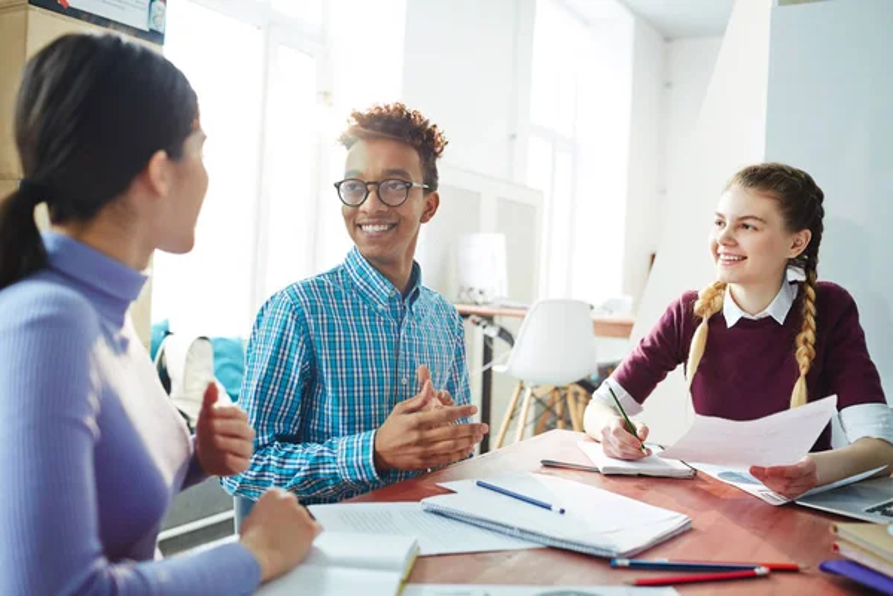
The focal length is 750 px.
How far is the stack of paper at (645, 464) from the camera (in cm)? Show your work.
Opposite edges: (578, 447), (695, 472)
Actual span across the line of sight ≈ 20.2 cm
Span in the image = √((695 - 578)² + (472 - 447)²) = 120 px
Distance from the camera = focal length · actual span / span in the image = 750 · 20.2 / 120 = 126.2 cm
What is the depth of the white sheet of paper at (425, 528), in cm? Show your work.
Opposite edges: (310, 506), (540, 546)
Actual span across the line of sight ≈ 28.4 cm
Span in the image = √((540 - 310)² + (546 - 506)²) = 233 px
Distance from the camera = focal length · actual span / span in the image = 750 · 28.4 / 233 = 91.4 cm
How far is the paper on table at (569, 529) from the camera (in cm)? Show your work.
Opposite edges: (421, 503), (691, 524)
Actual span across the line of sight ≈ 34.4 cm
Span in the image = √((691 - 421)² + (524 - 503)²) = 271 px
Distance from the camera = focal length · actual span / span in the image = 750 · 34.4 / 271 = 95.2 cm
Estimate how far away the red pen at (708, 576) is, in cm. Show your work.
Opposite edges: (632, 584), (770, 572)
Actual span across the line of sight ≈ 14.6 cm
Span in the image = √((770 - 632)² + (584 - 572)²) = 139 px
Distance from the camera = focal length · actual span / span in the image = 750 · 14.6 / 139 = 78.8 cm
